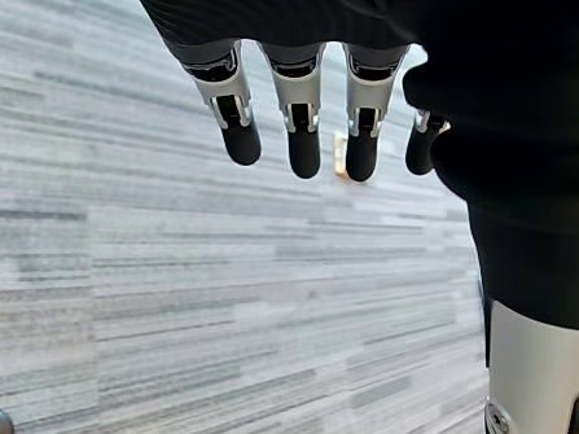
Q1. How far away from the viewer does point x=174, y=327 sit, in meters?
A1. Roughly 0.642 m.

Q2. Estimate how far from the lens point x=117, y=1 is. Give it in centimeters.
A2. Roughly 71.0 cm.

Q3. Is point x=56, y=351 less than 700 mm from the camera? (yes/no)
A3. Yes.

